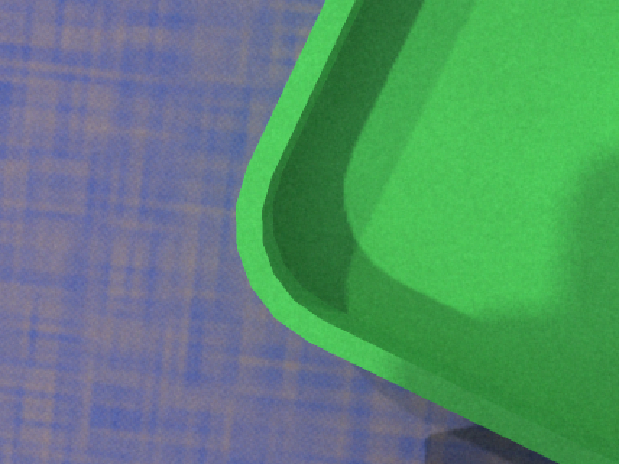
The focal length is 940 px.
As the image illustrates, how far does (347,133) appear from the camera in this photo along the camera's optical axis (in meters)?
0.115

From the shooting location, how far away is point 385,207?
116 mm

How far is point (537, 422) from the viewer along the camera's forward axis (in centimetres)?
10.7

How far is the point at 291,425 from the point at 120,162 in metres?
0.040

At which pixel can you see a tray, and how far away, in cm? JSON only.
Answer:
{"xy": [566, 178], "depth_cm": 11.4}

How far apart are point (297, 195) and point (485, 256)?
24 millimetres

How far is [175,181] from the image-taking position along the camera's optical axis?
12.1 centimetres

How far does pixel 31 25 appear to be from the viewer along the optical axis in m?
0.120

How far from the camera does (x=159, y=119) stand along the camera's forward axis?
0.394 feet

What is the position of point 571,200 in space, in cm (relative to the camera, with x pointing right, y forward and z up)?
(3.2, 11.4, 0.4)

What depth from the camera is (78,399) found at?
125 mm

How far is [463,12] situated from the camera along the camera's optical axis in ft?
0.370

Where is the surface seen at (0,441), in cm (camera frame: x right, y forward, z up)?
(-4.0, 12.6, -2.8)
